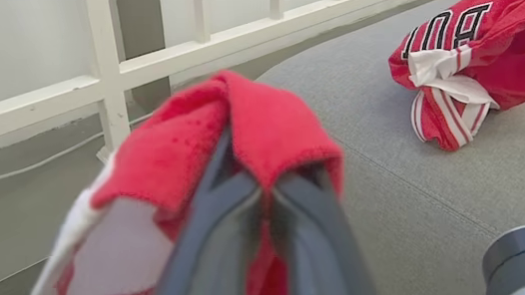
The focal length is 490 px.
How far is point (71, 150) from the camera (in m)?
0.961
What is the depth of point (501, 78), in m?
0.502
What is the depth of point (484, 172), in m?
0.472
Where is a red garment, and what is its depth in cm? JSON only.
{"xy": [481, 58], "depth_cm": 47.7}
